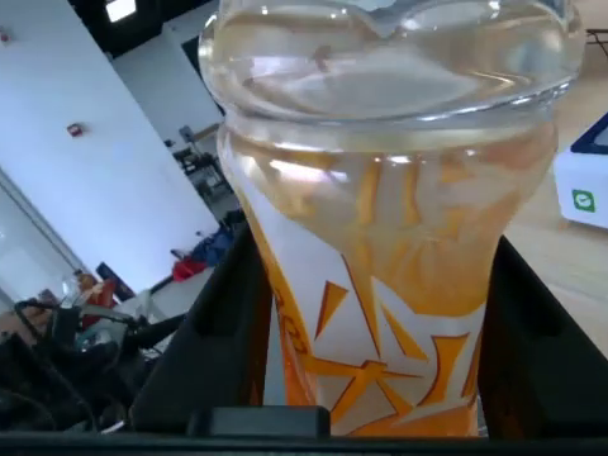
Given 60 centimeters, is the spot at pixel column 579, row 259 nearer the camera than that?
Yes
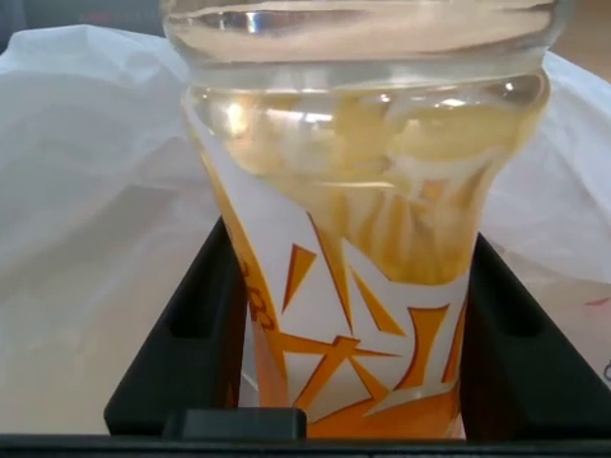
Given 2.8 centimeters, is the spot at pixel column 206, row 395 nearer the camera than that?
No
